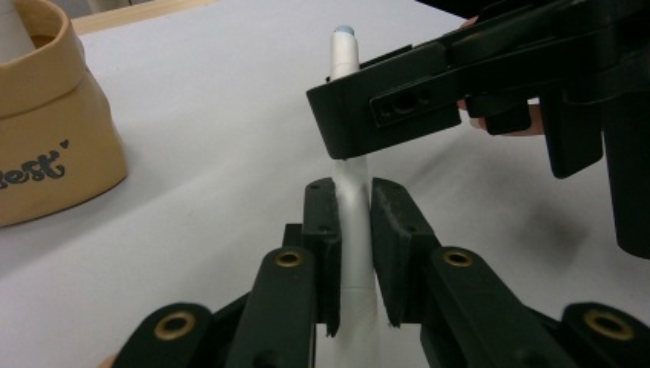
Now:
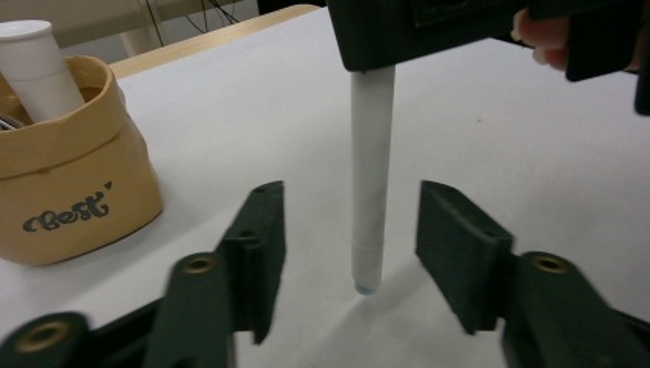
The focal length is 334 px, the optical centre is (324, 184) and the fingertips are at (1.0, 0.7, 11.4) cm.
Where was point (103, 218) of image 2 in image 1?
[59, 180]
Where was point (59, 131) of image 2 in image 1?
[4, 77]
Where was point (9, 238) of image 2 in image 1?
out of view
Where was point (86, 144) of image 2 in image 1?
[37, 96]
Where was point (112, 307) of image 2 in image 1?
[72, 275]
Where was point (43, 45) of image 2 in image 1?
out of view
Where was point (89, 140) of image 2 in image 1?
[41, 91]
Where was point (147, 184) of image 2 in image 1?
[110, 147]
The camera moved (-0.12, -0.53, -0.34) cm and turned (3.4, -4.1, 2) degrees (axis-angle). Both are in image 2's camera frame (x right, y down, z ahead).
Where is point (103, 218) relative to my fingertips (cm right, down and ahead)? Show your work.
Match in image 1: (59, 180)
Lens distortion: small
Corrected for the turn = (59, 180) rotated by (-3.4, 4.1, -2) degrees = (96, 208)
Disparity in y = 208 - 218 = -10 px
Pixels from centre = 208 - 184 = 24 px
Depth = (focal length · move down - pixels from centre · move ahead) / disparity = (334 · (-0.53) - 24 · (-0.34)) / (-10) = (-177.02 - (-8.16)) / (-10) = -168.86 / (-10) = 16.9 cm
Right of the camera = (x - centre x) · depth / focal length = (103 - 324) · 16.9 / 334 = -11.2 cm
Down from the camera = (y - centre y) · depth / focal length = (218 - 184) · 16.9 / 334 = 1.7 cm
Offset = (right, down, depth) - fingertips = (-11.2, 1.7, 16.9) - (1.0, 0.7, 11.4) = (-12.2, 1.0, 5.5) cm
Is that point where the fingertips would close? no
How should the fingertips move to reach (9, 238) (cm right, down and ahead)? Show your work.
Match in image 1: out of view, so can't triangulate
Estimated depth ≈ 14.9 cm
Right of the camera = (x - centre x) · depth / focal length = (9 - 324) · 14.9 / 334 = -14.1 cm
Down from the camera = (y - centre y) · depth / focal length = (238 - 184) · 14.9 / 334 = 2.4 cm
Offset = (right, down, depth) - fingertips = (-14.1, 2.4, 14.9) - (1.0, 0.7, 11.4) = (-15.1, 1.7, 3.5) cm
Is that point where the fingertips would close? no
